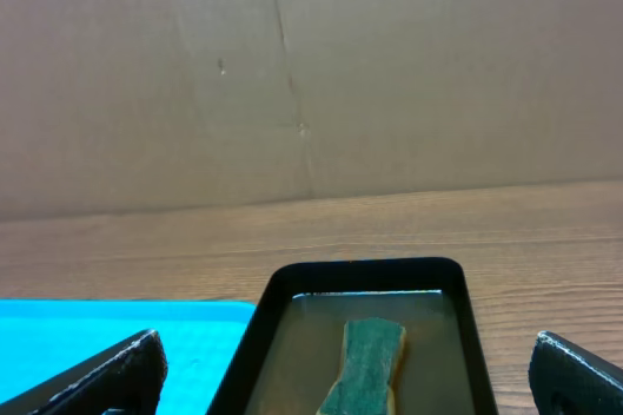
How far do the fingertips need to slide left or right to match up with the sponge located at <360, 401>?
Right by 10 mm
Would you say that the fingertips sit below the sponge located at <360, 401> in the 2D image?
No
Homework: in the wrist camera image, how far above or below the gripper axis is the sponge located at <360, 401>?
Down by 154 mm
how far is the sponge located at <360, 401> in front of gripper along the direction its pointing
Roughly 110 mm
